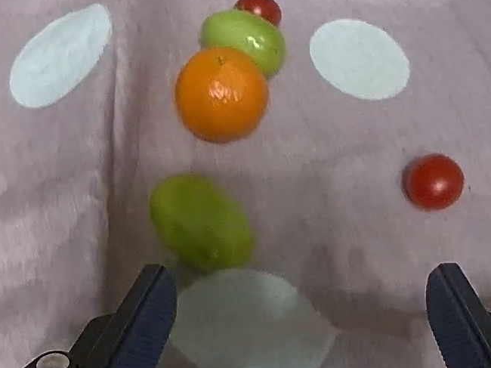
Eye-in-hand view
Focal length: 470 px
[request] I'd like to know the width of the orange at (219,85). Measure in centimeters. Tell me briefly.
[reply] The span of the orange at (219,85) from edge to edge is 4.4 centimeters.
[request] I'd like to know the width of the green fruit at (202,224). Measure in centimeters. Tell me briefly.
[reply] The span of the green fruit at (202,224) from edge to edge is 3.2 centimeters.
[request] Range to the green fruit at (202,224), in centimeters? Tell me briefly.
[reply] The camera sees the green fruit at (202,224) at a depth of 17.6 centimeters.
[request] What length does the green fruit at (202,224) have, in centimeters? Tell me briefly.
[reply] In real life, the green fruit at (202,224) is about 4.8 centimeters long.
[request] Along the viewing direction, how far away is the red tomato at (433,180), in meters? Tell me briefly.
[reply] The range from the camera to the red tomato at (433,180) is 0.226 meters.
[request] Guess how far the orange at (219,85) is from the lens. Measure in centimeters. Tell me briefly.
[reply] From the viewpoint of this photo, the orange at (219,85) is 20.7 centimeters away.
